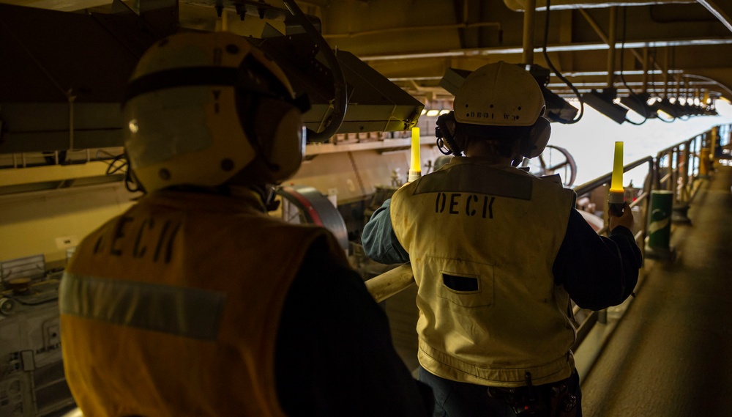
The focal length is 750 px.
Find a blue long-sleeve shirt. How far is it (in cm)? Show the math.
Location: (570, 267)
Edge pixels: (361, 237), (636, 270)
Size in the image = √((636 − 361)² + (270 − 237)²) = 277 px
Physical size ≈ 62.8 cm
Depth = focal length × physical size / size in the image = 750 × 62.8 / 277 = 170.0 cm
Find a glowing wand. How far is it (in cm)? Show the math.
Location: (617, 183)
Edge pixels: (615, 215), (618, 142)
Size in the image = √((618 − 615)² + (215 − 142)²) = 73 px
Physical size ≈ 19.3 cm
Depth = focal length × physical size / size in the image = 750 × 19.3 / 73 = 198.3 cm
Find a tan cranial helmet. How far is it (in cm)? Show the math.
Location: (210, 114)
Edge pixels: (125, 102), (302, 127)
Size in the image = √((302 − 125)² + (127 − 102)²) = 179 px
Physical size ≈ 29.4 cm
Depth = focal length × physical size / size in the image = 750 × 29.4 / 179 = 123.2 cm
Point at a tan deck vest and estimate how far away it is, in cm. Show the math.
Location: (487, 272)
Edge pixels: (460, 157), (513, 384)
Size in the image = √((513 − 460)² + (384 − 157)²) = 233 px
Physical size ≈ 53.8 cm
Depth = focal length × physical size / size in the image = 750 × 53.8 / 233 = 173.2 cm
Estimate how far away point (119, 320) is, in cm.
118.1
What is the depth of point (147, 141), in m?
1.24
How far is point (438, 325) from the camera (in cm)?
183.4
